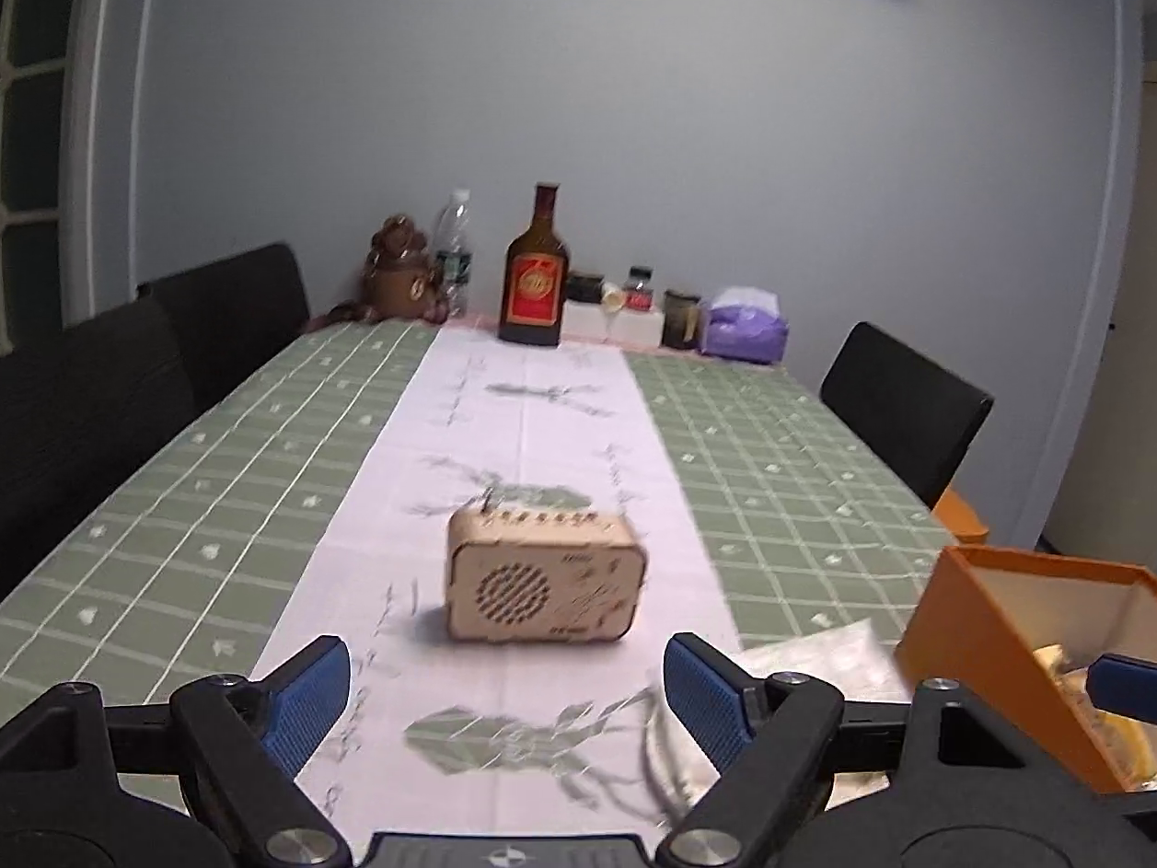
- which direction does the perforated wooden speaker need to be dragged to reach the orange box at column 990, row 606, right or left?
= right
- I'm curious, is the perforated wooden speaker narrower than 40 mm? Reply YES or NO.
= NO
